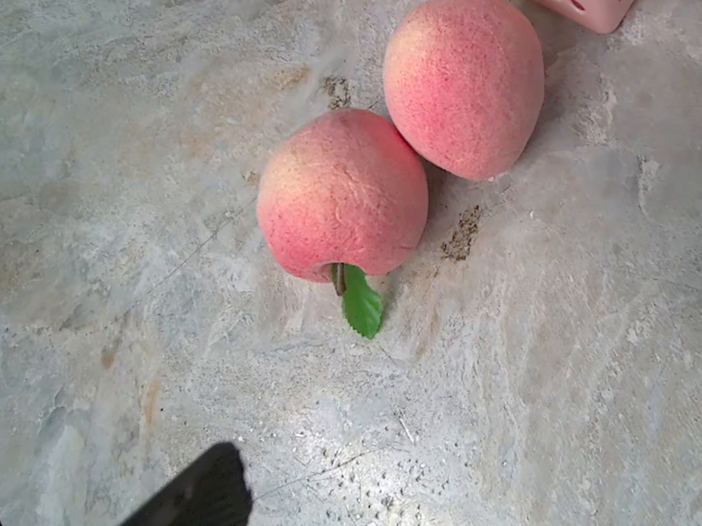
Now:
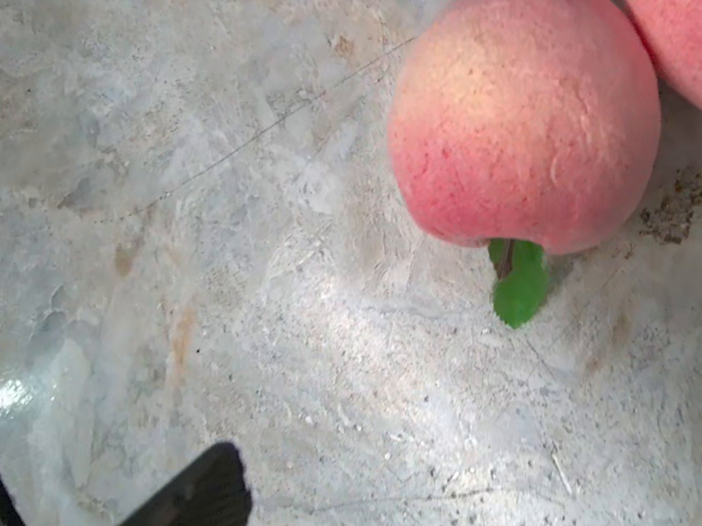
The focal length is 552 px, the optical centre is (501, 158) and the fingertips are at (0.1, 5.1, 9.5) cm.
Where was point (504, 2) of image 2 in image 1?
[310, 131]
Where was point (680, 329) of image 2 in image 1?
[470, 314]
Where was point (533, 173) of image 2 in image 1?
[325, 217]
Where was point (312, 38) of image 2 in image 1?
[232, 176]
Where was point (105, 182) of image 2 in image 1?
[93, 304]
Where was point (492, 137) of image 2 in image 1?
[301, 202]
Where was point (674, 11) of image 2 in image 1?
[402, 119]
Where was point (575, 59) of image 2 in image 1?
[344, 153]
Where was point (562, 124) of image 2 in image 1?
[338, 188]
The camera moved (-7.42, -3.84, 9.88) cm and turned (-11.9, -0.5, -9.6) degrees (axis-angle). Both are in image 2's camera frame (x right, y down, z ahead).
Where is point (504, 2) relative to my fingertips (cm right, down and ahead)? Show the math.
Match in image 1: (310, 131)
Lens distortion: small
With the camera's turn undone = (310, 131) rotated by (11.9, 0.5, 9.6) degrees = (325, -19)
Disparity in x = 325 − 504 = -179 px
Pixels from centre = 325 − 501 = -176 px
Depth = (focal length × move right − pixels from centre × move ahead) ÷ disparity = (552 × (-7.42) − (-176) × 9.88) ÷ (-179) = (-4095.84 − (-1738.88)) ÷ (-179) = -2356.96 ÷ (-179) = 13.2 cm
Right of the camera ≈ 0.1 cm
Down from the camera ≈ -3.5 cm
Offset = (right, down, depth) − fingertips = (0.1, -3.5, 13.2) − (0.1, 5.1, 9.5) = (0.0, -8.6, 3.7) cm
Would closing now pinch that exact spot? no
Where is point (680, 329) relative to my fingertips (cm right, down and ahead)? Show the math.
Match in image 1: (470, 314)
Lens distortion: small
With the camera's turn undone = (470, 314) rotated by (11.9, 0.5, 9.6) degrees = (461, 189)
Disparity in x = 461 − 680 = -219 px
Pixels from centre = 461 − 501 = -40 px
Depth = (focal length × move right − pixels from centre × move ahead) ÷ disparity = (552 × (-7.42) − (-40) × 9.88) ÷ (-219) = (-4095.84 − (-395.2)) ÷ (-219) = -3700.64 ÷ (-219) = 16.9 cm
Right of the camera ≈ 5.5 cm
Down from the camera ≈ 4.9 cm
Offset = (right, down, depth) − fingertips = (5.5, 4.9, 16.9) − (0.1, 5.1, 9.5) = (5.4, -0.2, 7.4) cm
Would closing now pinch that exact spot? no
